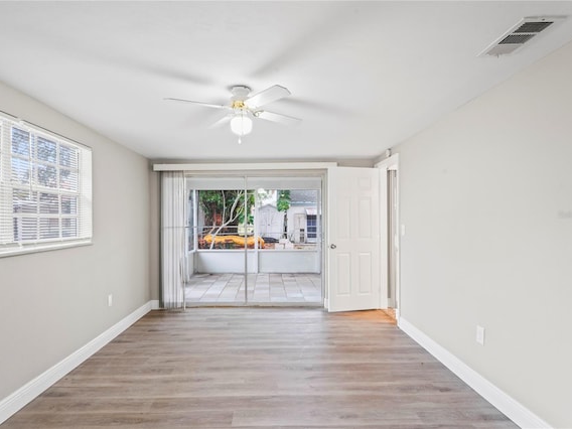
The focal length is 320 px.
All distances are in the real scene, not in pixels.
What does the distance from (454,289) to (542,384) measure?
914 millimetres

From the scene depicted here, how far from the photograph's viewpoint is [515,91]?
83.3 inches

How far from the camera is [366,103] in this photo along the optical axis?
8.23ft

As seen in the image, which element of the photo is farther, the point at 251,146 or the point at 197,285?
the point at 197,285

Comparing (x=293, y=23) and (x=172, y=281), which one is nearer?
(x=293, y=23)

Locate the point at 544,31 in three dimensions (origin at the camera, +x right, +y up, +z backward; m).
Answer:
(1.26, 0.90, -1.61)

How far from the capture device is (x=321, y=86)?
2.16 m

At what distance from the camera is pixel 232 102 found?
218 centimetres

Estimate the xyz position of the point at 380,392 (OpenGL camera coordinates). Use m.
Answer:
(0.70, -1.34, -2.42)

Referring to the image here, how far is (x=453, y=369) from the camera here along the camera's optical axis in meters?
2.74

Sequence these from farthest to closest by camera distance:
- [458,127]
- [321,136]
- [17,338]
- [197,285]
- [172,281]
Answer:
[197,285] → [172,281] → [321,136] → [458,127] → [17,338]

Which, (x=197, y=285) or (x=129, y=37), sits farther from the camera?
(x=197, y=285)

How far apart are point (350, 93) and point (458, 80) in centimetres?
69

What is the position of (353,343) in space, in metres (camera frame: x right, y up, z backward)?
(0.70, -1.35, -3.33)

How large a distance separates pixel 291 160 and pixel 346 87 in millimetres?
2471

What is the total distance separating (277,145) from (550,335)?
2.95 meters

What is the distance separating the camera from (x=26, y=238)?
7.31 feet

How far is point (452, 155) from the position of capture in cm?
281

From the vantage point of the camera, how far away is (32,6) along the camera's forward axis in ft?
4.29

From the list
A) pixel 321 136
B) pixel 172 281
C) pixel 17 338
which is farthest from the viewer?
pixel 172 281

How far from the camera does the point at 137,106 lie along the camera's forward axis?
96.9 inches

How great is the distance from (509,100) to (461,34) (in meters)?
0.84

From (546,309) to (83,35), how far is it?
291 centimetres
